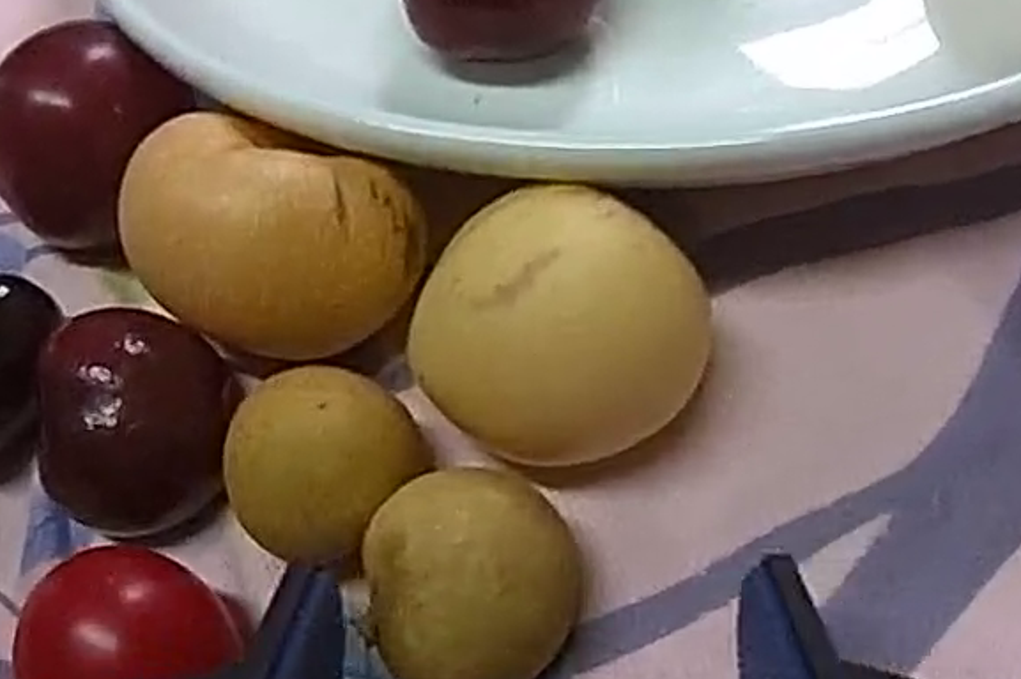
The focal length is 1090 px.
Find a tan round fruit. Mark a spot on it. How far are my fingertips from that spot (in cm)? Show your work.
Where the fingertips would meet: at (551, 612), depth ≈ 12.9 cm
Tan round fruit: at (561, 333), depth ≈ 13.0 cm
Forward = object depth - fingertip depth = 13.0 - 12.9 = 0.1 cm
Right of the fingertips ≈ 0.1 cm
Down from the fingertips ≈ -3.4 cm
Distance = √(forward² + right² + down²) = √(0.1² + 0.1² + (-3.4)²) = 3.4 cm
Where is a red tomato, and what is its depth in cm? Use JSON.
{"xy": [119, 621], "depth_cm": 12.2}
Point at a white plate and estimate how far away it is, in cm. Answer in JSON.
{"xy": [857, 22], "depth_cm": 18.1}
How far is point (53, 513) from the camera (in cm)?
15.8
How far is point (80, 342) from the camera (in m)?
0.146
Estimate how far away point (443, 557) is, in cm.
12.4
